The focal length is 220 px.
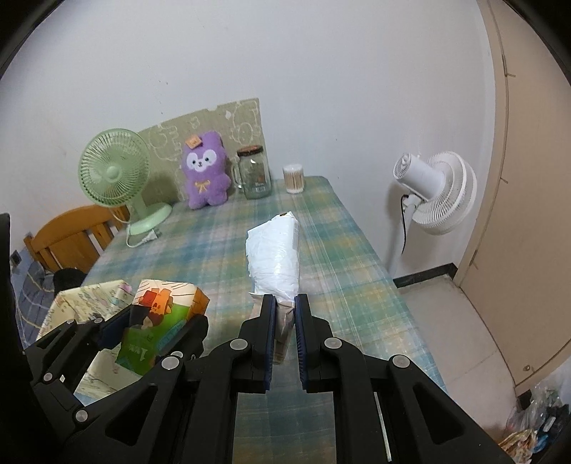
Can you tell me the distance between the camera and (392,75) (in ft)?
1.604

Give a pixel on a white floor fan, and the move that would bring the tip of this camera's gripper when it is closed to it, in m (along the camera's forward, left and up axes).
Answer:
[434,193], offset (0.411, -0.455, 0.196)

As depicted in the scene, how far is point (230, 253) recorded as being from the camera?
0.419 m

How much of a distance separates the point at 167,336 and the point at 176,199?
2.260 ft

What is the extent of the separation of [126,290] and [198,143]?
0.478 meters

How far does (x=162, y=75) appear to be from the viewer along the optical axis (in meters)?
0.431

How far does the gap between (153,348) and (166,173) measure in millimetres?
681

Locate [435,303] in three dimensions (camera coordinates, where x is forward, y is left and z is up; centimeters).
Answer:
(100.2, -86.2, -33.0)

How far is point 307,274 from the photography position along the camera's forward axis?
347mm

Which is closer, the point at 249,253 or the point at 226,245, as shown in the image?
the point at 249,253

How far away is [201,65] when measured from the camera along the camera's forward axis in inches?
17.40

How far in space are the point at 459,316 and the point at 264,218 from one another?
1.193 metres

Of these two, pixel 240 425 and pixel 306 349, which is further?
pixel 240 425

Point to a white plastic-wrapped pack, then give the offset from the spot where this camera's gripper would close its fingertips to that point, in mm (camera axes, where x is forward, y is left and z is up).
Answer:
[275, 253], offset (5, 6, 32)

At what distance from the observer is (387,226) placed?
0.850 metres

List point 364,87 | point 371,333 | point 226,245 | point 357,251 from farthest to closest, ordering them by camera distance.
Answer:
point 364,87 → point 226,245 → point 357,251 → point 371,333

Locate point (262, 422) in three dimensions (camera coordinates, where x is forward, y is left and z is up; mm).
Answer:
(177, 22, -187)

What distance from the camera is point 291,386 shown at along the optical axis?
0.210 m

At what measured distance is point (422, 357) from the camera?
202 mm
